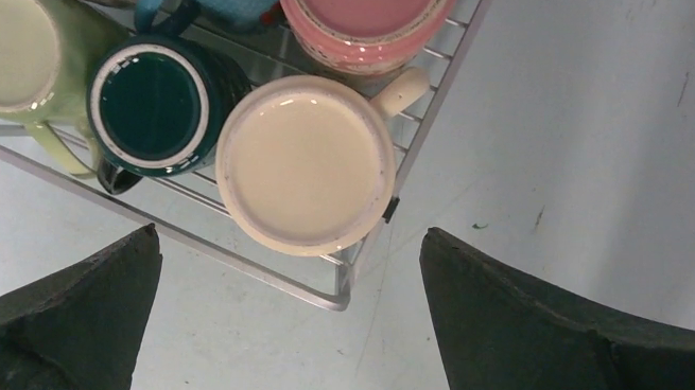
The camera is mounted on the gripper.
Based on the photo, which is farther from the gripper's fingertips: the cream mug at 307,157 or the teal mug at 169,87?
Answer: the teal mug
Looking at this image, would you say the pale green cup sits to the right of the gripper? Write 1 for yes and 0 for no.
Answer: 0
In the image, going from the pale green cup to the cream mug at 307,157, is the direction up or down?
Answer: down
Would the fingertips move past the pale green cup with the gripper advancing 30 centimeters? Write 1 for yes and 0 for no.
Answer: 1
